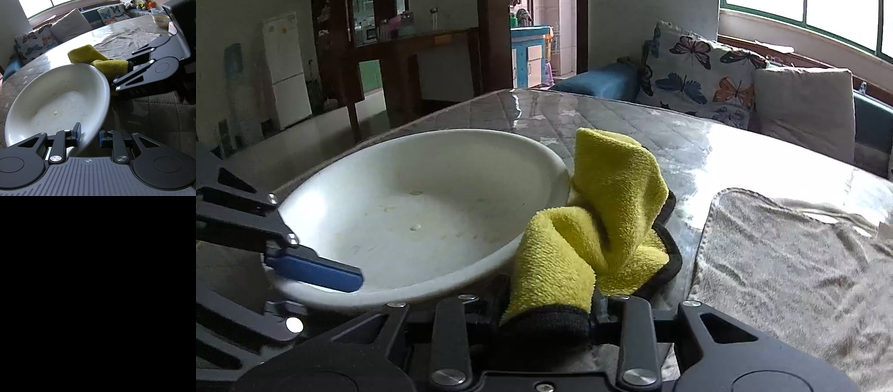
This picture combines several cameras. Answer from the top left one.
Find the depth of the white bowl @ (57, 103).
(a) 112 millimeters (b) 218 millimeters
b
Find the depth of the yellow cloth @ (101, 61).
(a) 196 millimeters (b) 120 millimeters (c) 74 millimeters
a
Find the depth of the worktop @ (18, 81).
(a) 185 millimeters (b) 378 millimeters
b
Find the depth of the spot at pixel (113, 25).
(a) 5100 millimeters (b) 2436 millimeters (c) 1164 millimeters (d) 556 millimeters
d
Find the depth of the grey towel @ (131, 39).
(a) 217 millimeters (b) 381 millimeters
b
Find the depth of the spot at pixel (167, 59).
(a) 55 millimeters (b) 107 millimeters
b
